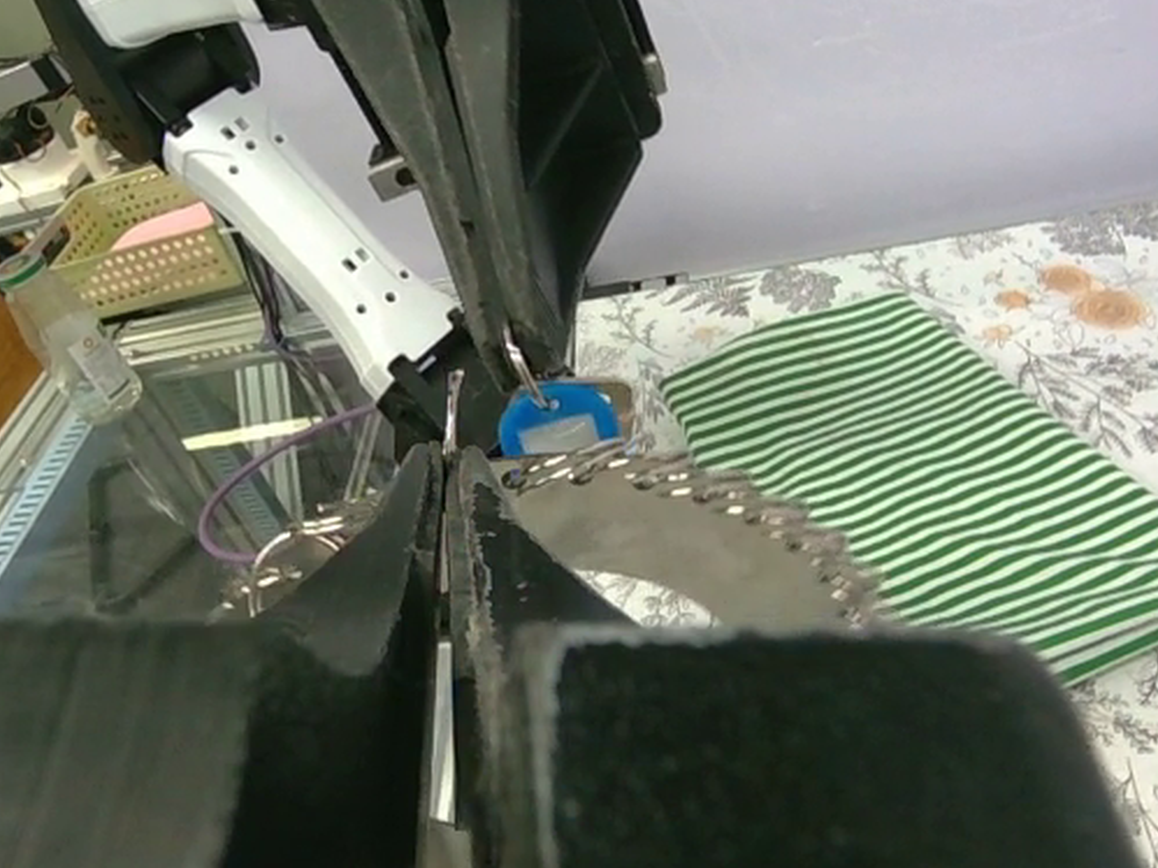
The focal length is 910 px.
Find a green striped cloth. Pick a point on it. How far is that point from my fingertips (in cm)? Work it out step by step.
Where the fingertips would meet: at (449, 463), depth: about 14.9 cm
Green striped cloth: at (859, 414), depth: about 56.8 cm
Ahead = object depth - fingertip depth = 56.8 - 14.9 = 41.9 cm
Right of the fingertips: about 25.6 cm
Down from the fingertips: about 2.2 cm
Total distance = sqrt(ahead^2 + right^2 + down^2) = sqrt(41.9^2 + 25.6^2 + 2.2^2) = 49.2 cm
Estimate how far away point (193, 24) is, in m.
0.420
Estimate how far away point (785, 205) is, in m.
0.773
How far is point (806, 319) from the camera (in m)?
0.626
